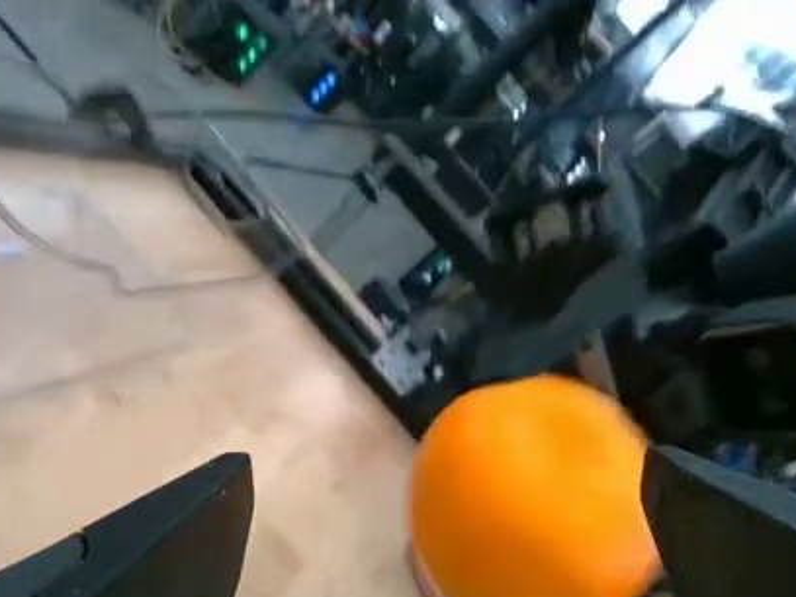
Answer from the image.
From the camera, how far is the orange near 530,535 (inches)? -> 6.4 in.
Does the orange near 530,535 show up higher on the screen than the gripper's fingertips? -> No.
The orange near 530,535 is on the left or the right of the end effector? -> Right.
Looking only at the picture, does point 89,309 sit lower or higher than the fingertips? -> Higher.
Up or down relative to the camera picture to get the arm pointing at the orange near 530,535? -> Down.
